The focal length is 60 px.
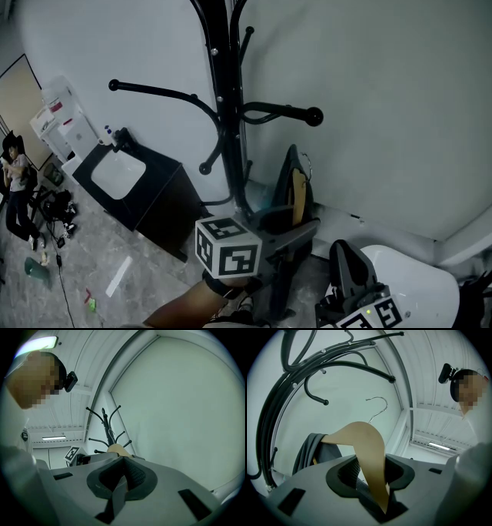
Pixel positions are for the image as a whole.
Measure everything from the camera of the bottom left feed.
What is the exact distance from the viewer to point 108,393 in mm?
1135

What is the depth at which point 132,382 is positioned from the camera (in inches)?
28.55

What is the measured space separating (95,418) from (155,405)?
1.44 m

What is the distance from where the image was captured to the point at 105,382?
0.99 meters

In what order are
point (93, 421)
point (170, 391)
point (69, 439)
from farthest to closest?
point (69, 439)
point (93, 421)
point (170, 391)

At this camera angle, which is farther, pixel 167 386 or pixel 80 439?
pixel 80 439

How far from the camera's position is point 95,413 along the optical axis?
0.43 metres

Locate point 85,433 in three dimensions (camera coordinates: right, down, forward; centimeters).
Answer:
(-197.2, 33.3, 273.0)

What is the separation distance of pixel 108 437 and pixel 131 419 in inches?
18.06

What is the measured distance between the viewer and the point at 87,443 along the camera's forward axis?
297.6 centimetres

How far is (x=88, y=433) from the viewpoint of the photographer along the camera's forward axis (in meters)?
2.33

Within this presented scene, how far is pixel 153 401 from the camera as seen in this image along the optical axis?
536mm

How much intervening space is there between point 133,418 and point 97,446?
4.461 feet

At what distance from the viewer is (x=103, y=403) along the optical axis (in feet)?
3.36

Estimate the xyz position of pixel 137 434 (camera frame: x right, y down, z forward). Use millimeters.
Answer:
(179, 87, 693)

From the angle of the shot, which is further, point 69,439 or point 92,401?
point 69,439

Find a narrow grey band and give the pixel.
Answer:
(114,498)

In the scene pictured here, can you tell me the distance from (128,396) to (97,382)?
81.2cm
